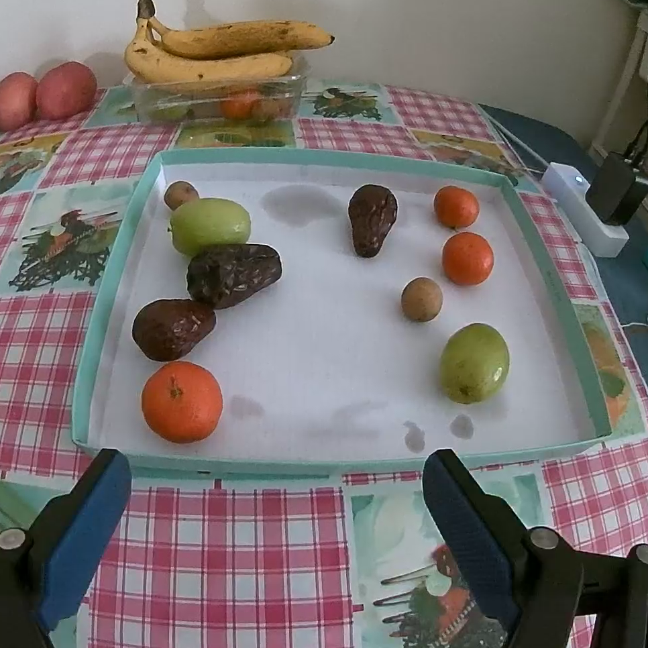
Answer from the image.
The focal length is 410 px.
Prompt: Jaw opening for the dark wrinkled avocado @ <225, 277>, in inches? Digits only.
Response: 1.3

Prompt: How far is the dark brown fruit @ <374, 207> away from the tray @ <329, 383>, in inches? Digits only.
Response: 4.8

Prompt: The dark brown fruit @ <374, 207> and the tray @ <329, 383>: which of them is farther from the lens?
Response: dark brown fruit

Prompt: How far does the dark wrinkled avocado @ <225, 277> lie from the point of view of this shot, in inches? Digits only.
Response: 8.7

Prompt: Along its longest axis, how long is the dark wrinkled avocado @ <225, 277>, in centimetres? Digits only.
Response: 5.4

